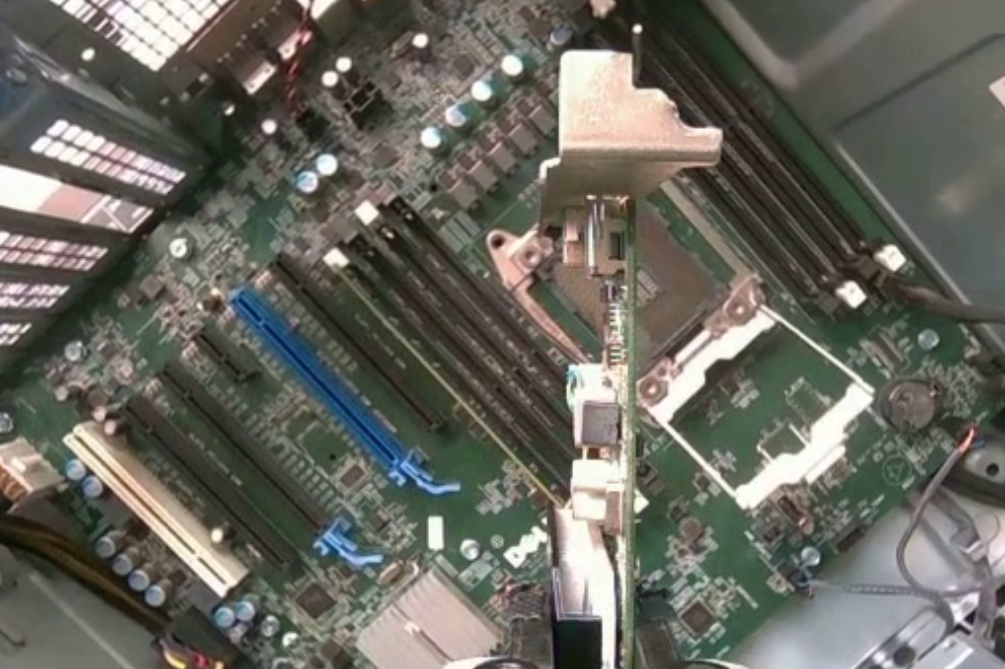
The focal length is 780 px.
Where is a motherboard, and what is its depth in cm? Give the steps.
Location: (303, 421)
Endpoints: (229, 103), (749, 633)
Size in pixels = sqrt((749 - 229)^2 + (633 - 103)^2) = 742 px
Actual size: about 29.5 cm
Distance from the camera = focal length * actual size / size in pixels = 780 * 29.5 / 742 = 31.0 cm
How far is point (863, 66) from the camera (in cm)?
25.0
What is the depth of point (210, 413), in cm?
30.7
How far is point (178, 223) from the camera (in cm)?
30.1
